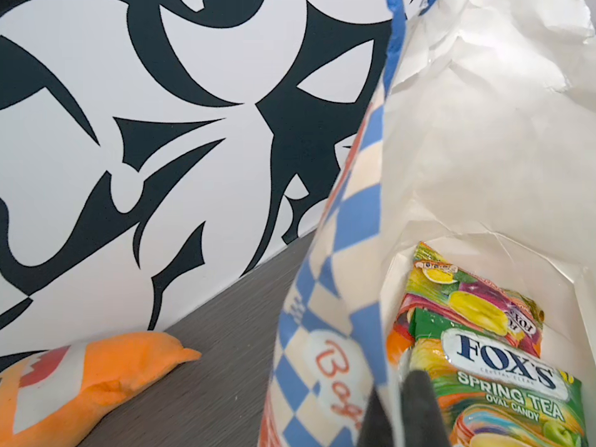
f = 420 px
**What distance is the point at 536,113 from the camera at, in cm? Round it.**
Roughly 22 cm

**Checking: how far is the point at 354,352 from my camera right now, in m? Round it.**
Roughly 0.09 m

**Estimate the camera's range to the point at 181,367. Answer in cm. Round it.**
Roughly 56 cm

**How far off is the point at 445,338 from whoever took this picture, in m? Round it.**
Roughly 0.23 m

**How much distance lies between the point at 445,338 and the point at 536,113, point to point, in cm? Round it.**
Roughly 13 cm

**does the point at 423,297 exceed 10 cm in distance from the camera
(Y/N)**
Y

